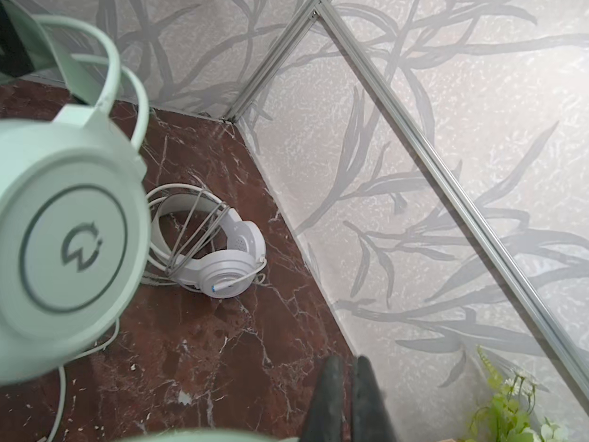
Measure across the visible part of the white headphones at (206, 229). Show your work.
Physical size ≈ 17.2 cm
Edge pixels: (188, 288), (216, 197)
Size in the image = √((216 - 188)² + (288 - 197)²) = 95 px
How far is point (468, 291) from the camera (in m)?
0.640
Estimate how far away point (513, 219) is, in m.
0.600
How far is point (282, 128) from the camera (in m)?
0.884
